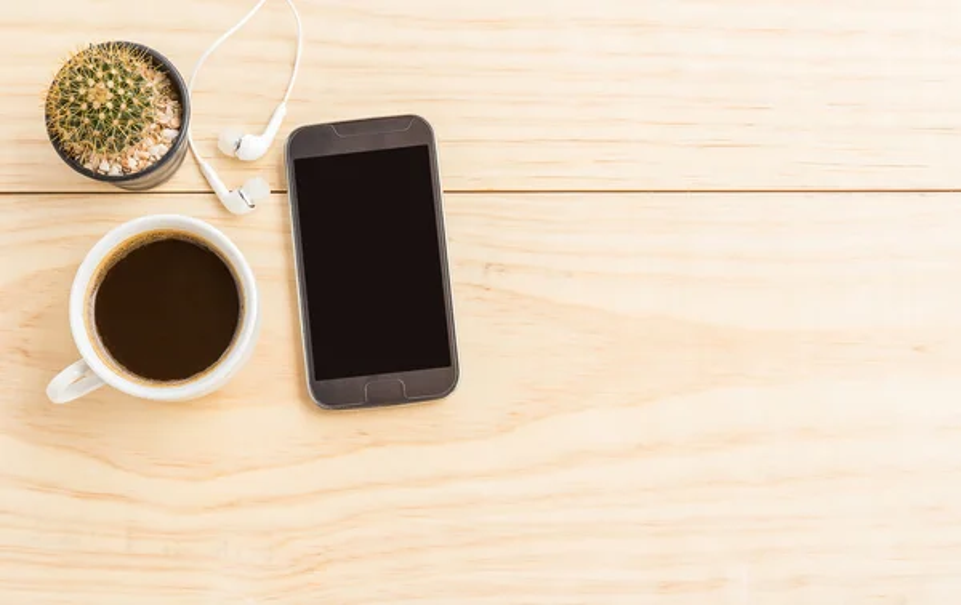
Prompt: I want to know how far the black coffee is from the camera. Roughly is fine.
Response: 26 inches.

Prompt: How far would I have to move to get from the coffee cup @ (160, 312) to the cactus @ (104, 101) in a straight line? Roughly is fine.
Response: 4 inches.

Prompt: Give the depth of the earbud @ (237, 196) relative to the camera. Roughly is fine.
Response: 26 inches.

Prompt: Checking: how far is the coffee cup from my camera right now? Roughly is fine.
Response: 26 inches.

